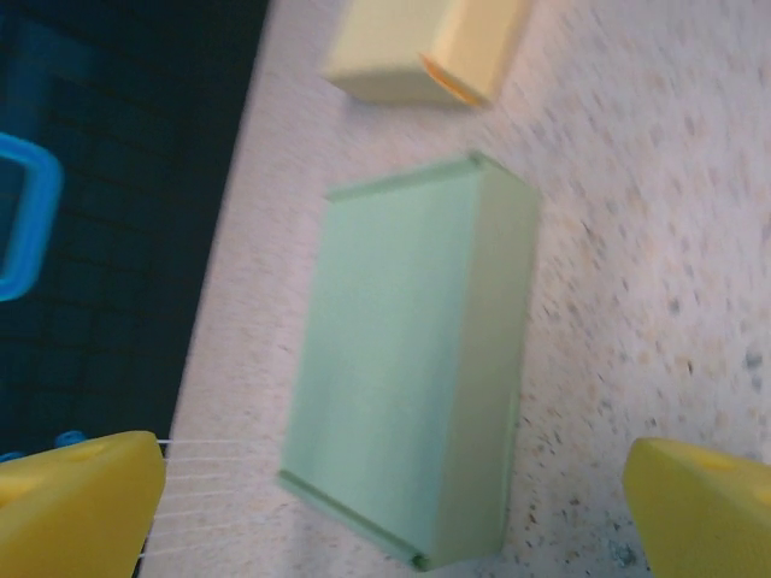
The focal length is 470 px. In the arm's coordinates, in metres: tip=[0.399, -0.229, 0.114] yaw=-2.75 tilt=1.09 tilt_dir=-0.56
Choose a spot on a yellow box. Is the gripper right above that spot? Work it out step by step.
Yellow box: pixel (400, 51)
Where the gripper would land: (616, 458)
Offset right in the image ≈ -0.057 m
Offset up in the image ≈ 0.188 m
Image right, in the arm's axes = (cos(yaw), sin(yaw)) = (cos(-2.75), sin(-2.75)) = (-0.924, -0.382)
Image up, in the arm's axes = (-sin(yaw), cos(yaw)) = (0.382, -0.924)
Move = offset right × image right + offset up × image up = -0.057 × (-0.924, -0.382) + 0.188 × (0.382, -0.924) = (0.124, -0.152) m
New position = tip + move = (0.399, -0.229) + (0.124, -0.152) = (0.523, -0.381) m
Distance to move = √(0.124² + (-0.152)²) = 0.196 m
Lined up (within 0.02 m)? 0.196 ≥ 0.02, so no
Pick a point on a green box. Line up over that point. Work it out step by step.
Green box: pixel (400, 446)
Where the gripper would land: (616, 458)
Offset right in the image ≈ -0.063 m
Offset up in the image ≈ 0.004 m
Image right, in the arm's axes = (cos(yaw), sin(yaw)) = (cos(-2.75), sin(-2.75)) = (-0.924, -0.382)
Image up, in the arm's axes = (-sin(yaw), cos(yaw)) = (0.382, -0.924)
Move = offset right × image right + offset up × image up = -0.063 × (-0.924, -0.382) + 0.004 × (0.382, -0.924) = (0.060, 0.020) m
New position = tip + move = (0.399, -0.229) + (0.060, 0.020) = (0.459, -0.209) m
Distance to move = √(0.060² + 0.020²) = 0.063 m
Lined up to begin with (within 0.02 m)? 0.063 ≥ 0.02, so no
